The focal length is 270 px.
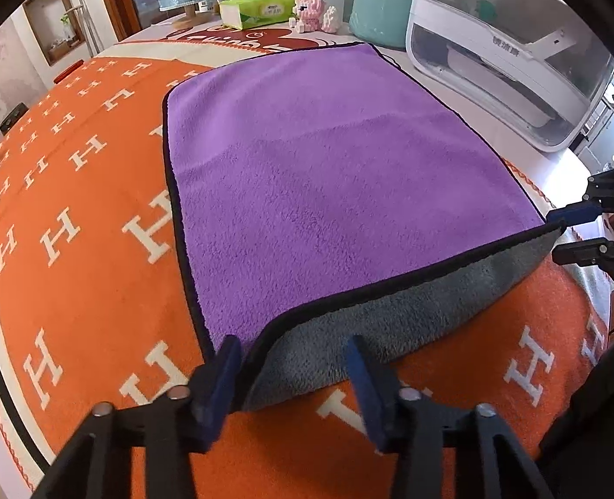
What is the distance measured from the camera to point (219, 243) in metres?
0.150

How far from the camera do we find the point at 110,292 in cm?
13.9

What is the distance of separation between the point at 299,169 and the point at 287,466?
17.9 centimetres

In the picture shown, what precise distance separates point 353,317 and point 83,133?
0.370 m

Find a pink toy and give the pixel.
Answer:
[314, 16]

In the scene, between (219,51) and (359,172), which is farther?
(219,51)

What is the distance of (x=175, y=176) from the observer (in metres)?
0.175

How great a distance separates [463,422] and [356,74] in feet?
1.047

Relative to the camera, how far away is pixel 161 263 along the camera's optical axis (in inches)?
5.88

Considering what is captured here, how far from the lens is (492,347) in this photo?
131mm

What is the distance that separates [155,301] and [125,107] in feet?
0.890

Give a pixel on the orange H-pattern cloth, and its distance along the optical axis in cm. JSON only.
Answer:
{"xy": [87, 250], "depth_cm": 15.2}

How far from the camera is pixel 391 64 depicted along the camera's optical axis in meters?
0.283

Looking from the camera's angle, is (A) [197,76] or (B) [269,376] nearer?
(B) [269,376]

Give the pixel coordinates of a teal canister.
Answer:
(379,11)

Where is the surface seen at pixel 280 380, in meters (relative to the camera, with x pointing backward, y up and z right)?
(-0.117, -0.062, -0.012)

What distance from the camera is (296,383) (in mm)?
118

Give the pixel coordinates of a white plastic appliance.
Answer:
[510,52]

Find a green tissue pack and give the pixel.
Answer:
(257, 10)

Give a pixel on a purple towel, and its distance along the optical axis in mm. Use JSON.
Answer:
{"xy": [335, 188], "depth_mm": 170}

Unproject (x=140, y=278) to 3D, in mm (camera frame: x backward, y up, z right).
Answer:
(-145, -16, -104)

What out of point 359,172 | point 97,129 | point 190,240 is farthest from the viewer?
point 97,129

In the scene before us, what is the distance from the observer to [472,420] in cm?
6.0
